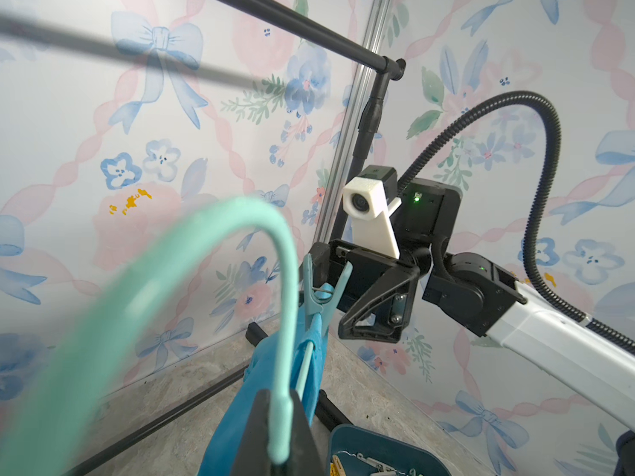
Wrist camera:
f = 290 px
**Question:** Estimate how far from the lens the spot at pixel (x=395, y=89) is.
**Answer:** Looks like 30.0 inches.

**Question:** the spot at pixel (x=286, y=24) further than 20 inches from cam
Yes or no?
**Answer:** no

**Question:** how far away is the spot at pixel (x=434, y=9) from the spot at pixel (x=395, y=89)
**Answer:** Just about 6.4 inches.

